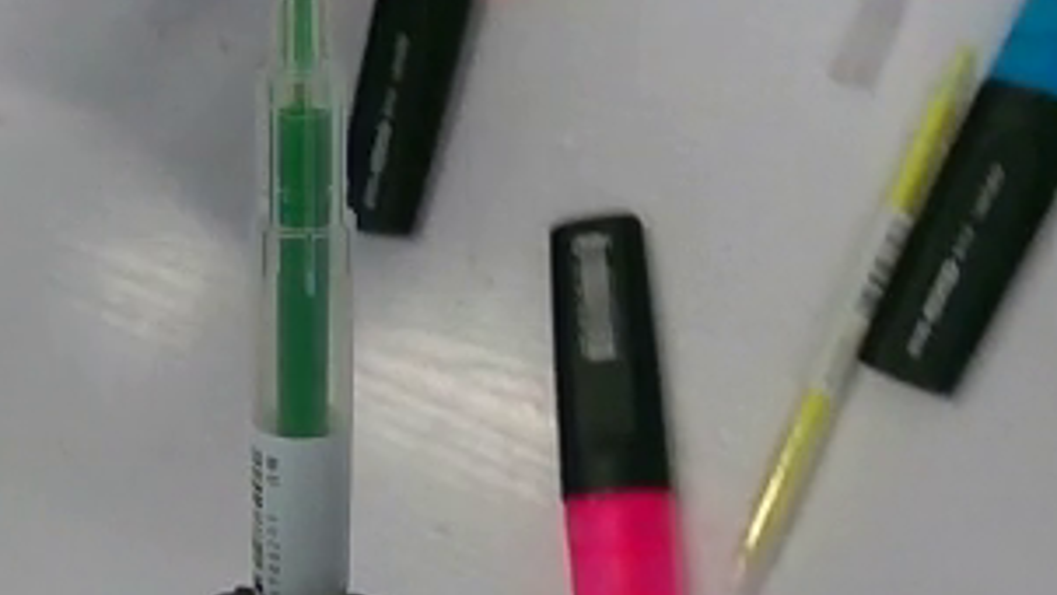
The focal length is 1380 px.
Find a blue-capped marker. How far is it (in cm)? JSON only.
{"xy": [1013, 152], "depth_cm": 31.9}
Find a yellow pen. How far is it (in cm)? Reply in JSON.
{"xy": [922, 166], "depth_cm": 33.5}
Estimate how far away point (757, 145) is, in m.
0.351
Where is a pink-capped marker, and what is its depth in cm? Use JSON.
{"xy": [617, 474], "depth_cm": 33.9}
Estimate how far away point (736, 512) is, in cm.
34.4
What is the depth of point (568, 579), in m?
0.355
